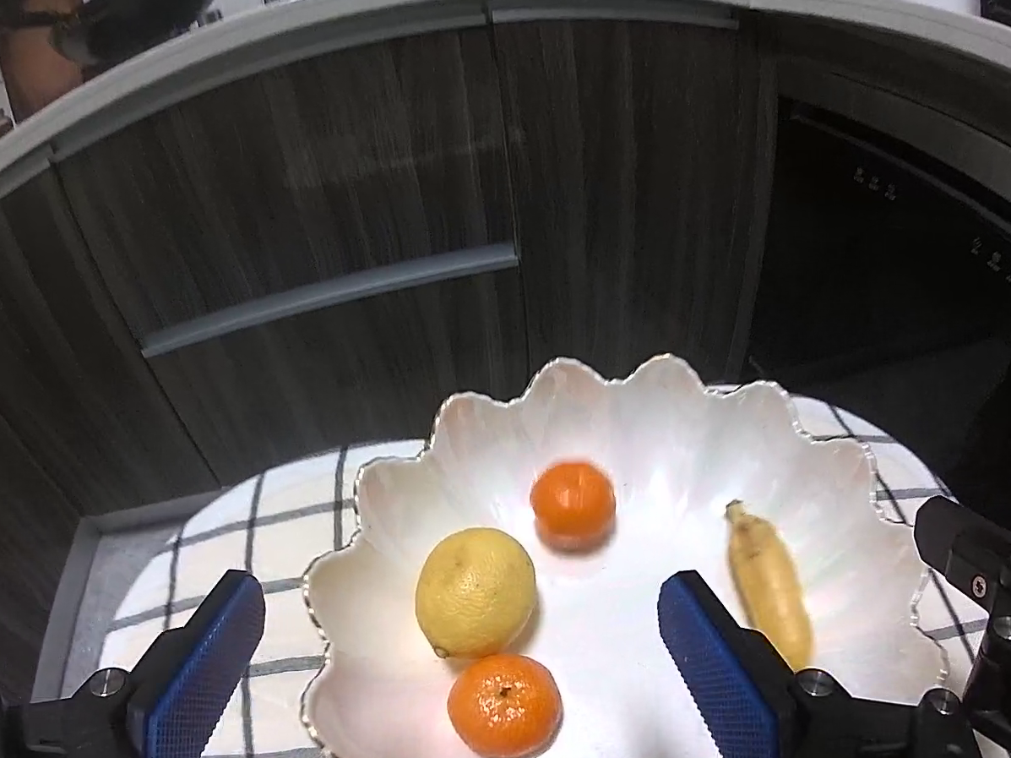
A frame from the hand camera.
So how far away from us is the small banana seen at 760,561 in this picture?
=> 22.1cm
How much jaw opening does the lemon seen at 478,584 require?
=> 5.3cm
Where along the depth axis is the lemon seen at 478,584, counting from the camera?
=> 21.2cm
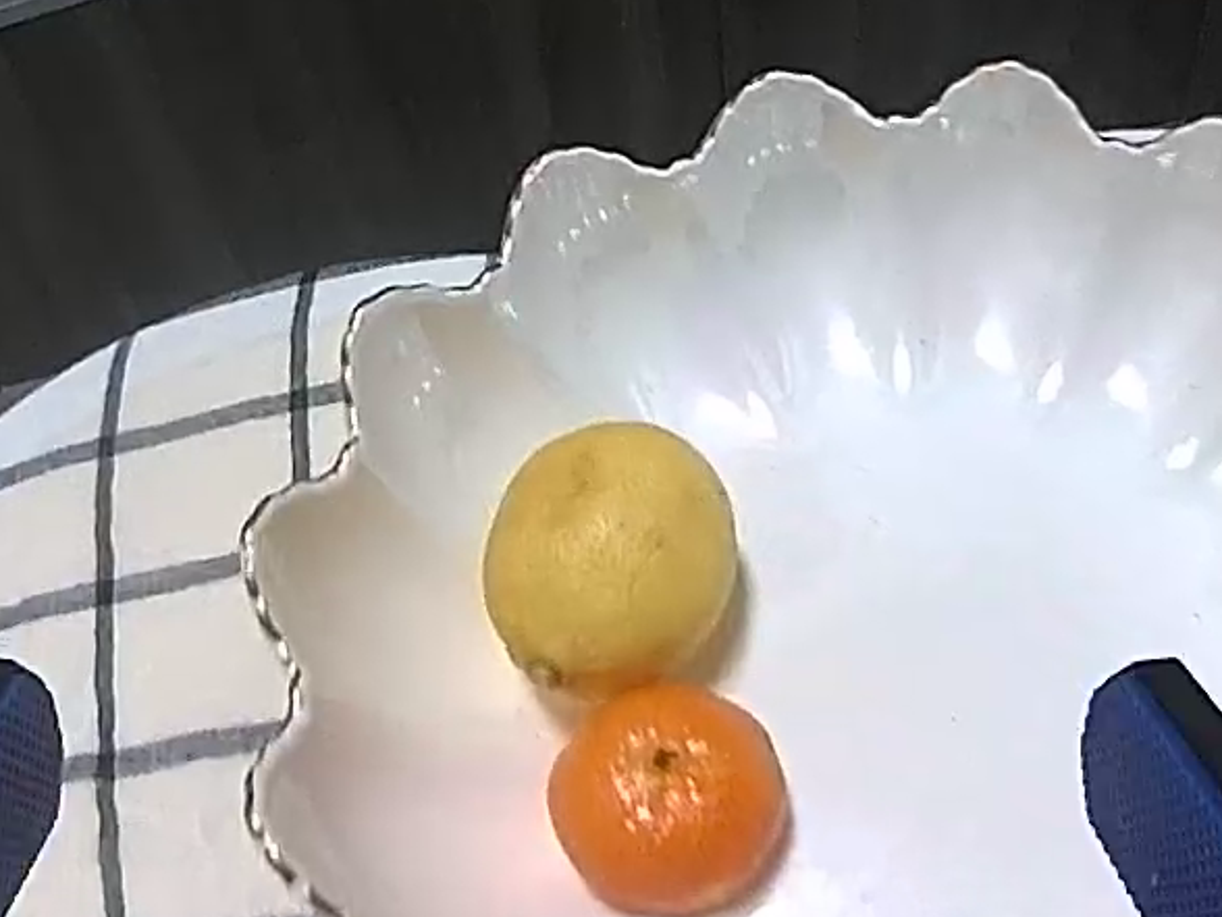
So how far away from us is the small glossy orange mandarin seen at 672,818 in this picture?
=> 23.3cm
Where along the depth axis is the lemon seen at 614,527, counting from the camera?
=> 25.9cm
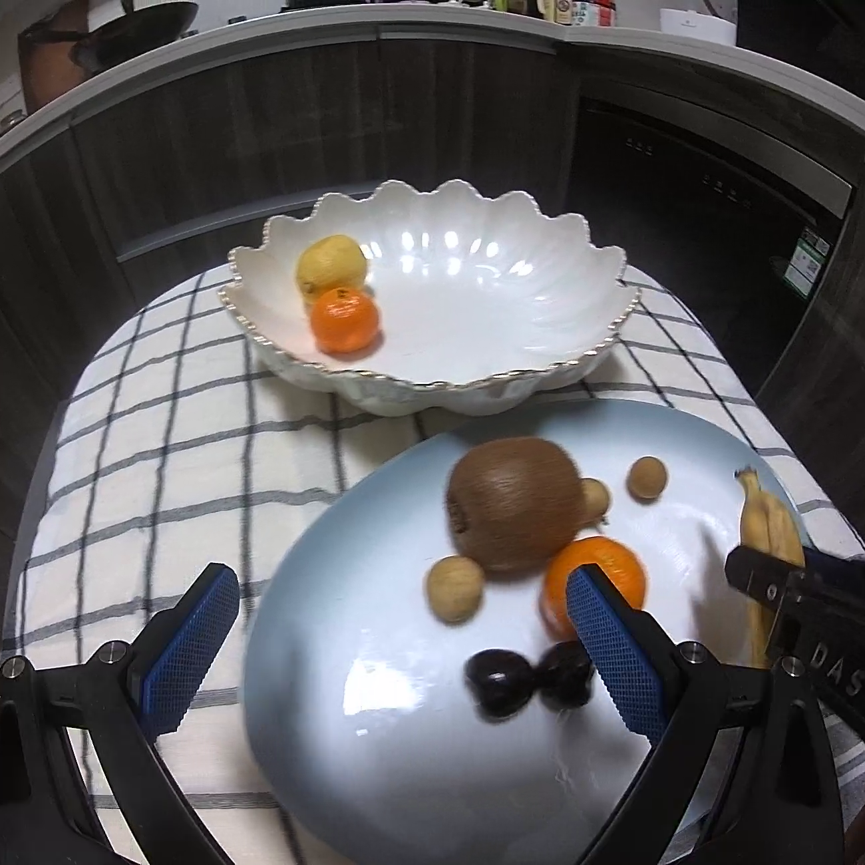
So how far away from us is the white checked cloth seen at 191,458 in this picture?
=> 23.5cm
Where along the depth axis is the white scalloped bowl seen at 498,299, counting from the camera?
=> 31.2cm
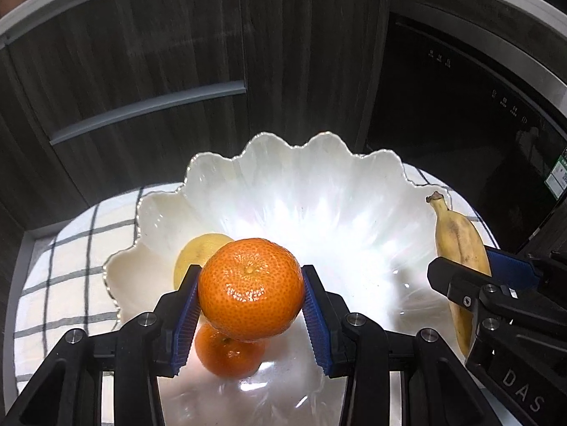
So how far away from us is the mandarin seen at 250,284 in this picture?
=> 9.2cm
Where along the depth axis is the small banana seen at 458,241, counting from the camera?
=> 10.3cm
